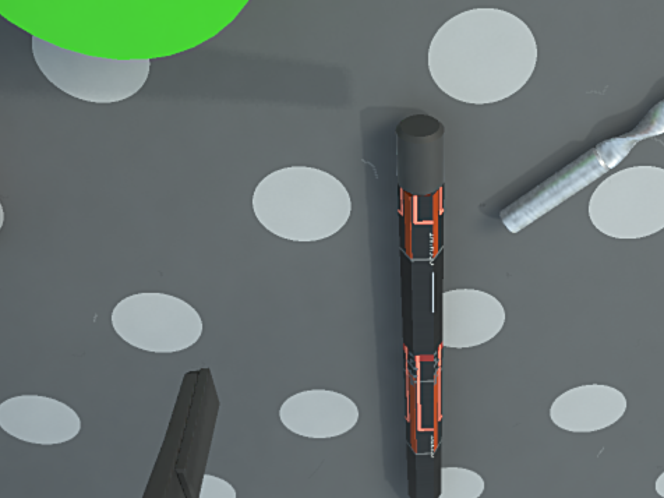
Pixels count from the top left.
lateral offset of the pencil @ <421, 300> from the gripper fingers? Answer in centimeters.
left: 1.2 cm
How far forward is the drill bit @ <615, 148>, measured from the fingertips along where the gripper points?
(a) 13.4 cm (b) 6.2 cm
(b) 6.2 cm
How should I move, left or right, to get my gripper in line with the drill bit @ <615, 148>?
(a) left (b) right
(b) right
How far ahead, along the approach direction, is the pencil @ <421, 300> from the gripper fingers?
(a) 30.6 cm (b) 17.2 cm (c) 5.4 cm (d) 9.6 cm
(c) 5.4 cm
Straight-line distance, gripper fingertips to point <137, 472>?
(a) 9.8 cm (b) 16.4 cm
(b) 16.4 cm
